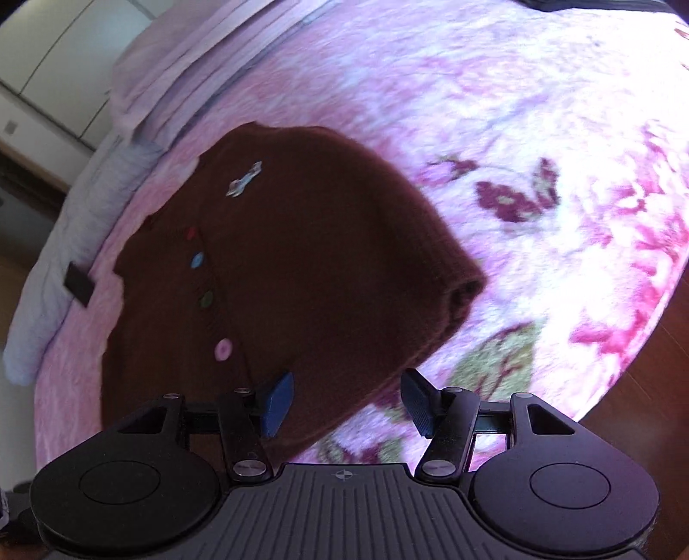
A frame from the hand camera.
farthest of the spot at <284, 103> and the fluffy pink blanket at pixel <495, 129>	the spot at <284, 103>
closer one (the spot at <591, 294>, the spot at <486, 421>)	the spot at <486, 421>
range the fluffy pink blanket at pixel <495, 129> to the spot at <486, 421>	223 millimeters
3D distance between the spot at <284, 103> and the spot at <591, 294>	455 millimeters
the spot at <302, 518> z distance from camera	43 millimeters
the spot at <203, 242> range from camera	346 millimeters
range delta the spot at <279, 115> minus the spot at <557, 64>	208 millimeters
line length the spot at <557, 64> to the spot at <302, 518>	371 millimeters
